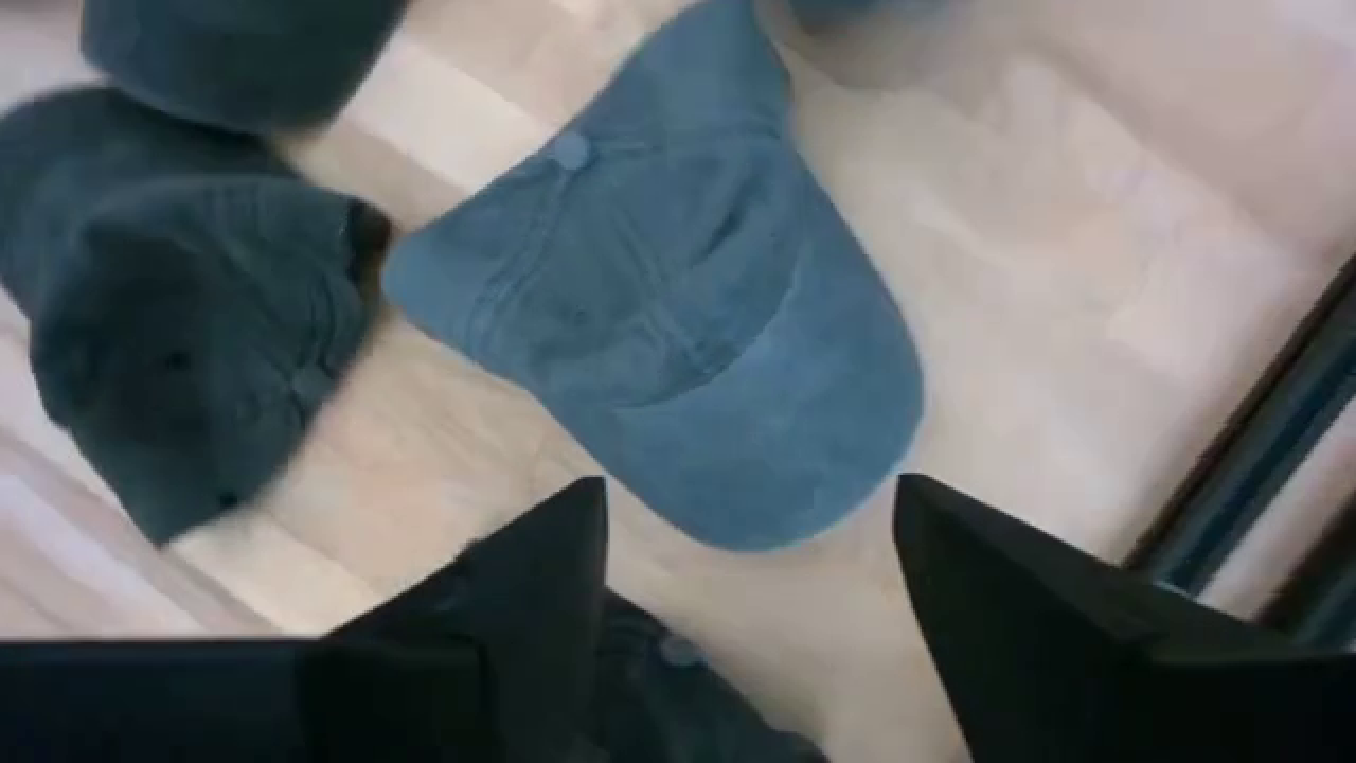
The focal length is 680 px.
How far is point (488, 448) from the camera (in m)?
0.314
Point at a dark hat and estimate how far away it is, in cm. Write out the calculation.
Pixel: (242, 64)
Opposite edges: (98, 66), (369, 66)
Span in the image = 369 - 98 = 271 px
True span ≈ 11.6 cm
Depth = focal length * true span / span in the image = 680 * 11.6 / 271 = 29.1 cm
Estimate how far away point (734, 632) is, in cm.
30.2
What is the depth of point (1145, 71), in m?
0.266
